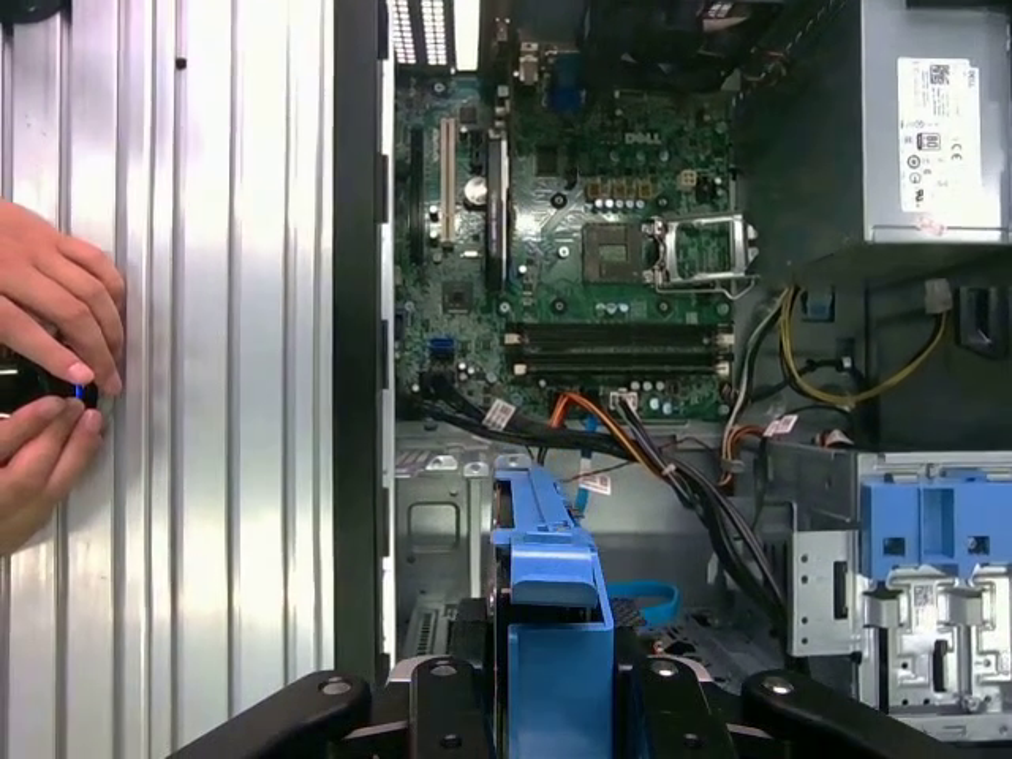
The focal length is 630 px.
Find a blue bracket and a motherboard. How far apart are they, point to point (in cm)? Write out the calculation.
Blue bracket: pixel (943, 522), depth ≈ 30.3 cm
Motherboard: pixel (571, 245), depth ≈ 44.5 cm
Offset across the image ≈ 23.5 cm
Depth offset = 44.5 - 30.3 = 14.2 cm
Distance = sqrt(offset across the image^2 + depth offset^2) = sqrt(23.5^2 + 14.2^2) = 27.5 cm
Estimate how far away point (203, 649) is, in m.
0.45
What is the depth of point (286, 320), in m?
0.45
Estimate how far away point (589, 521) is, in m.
0.46
